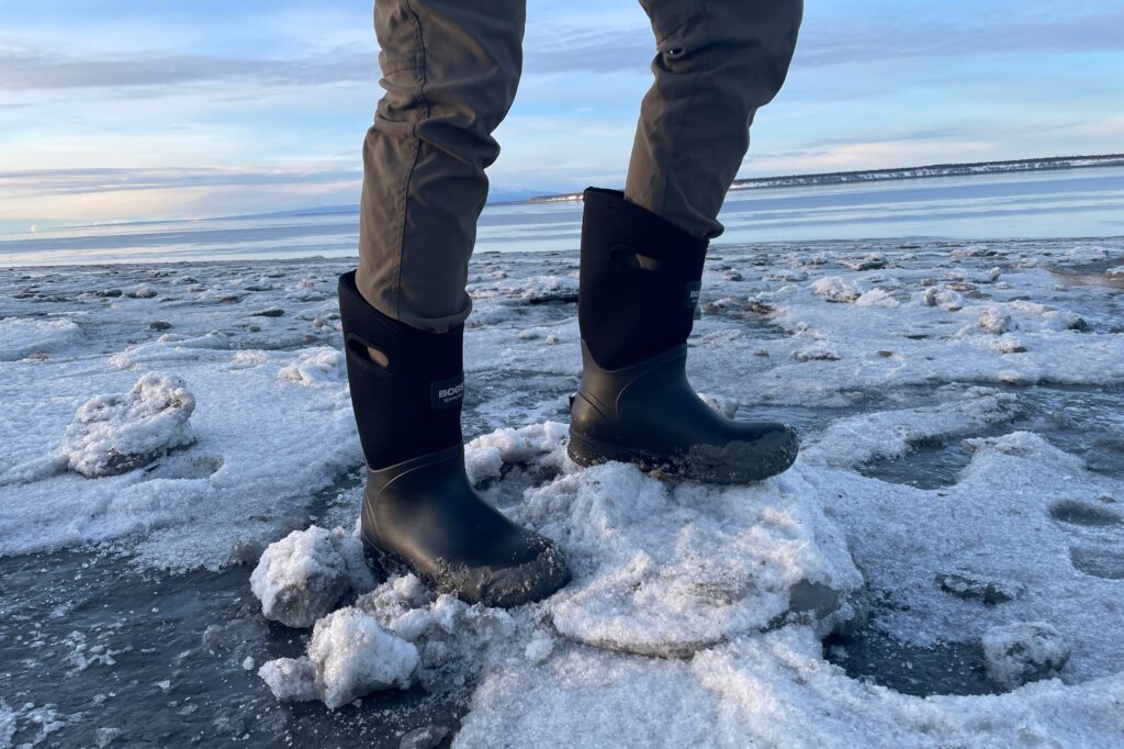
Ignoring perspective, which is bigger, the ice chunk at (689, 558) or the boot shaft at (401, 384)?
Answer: The ice chunk.
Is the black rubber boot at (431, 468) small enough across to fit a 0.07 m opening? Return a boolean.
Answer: False
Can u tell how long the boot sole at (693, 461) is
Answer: Approximately 0.30 m.
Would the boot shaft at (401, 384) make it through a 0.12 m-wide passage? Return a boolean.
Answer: False
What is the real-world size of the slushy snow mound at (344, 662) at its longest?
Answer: Approximately 0.17 m.
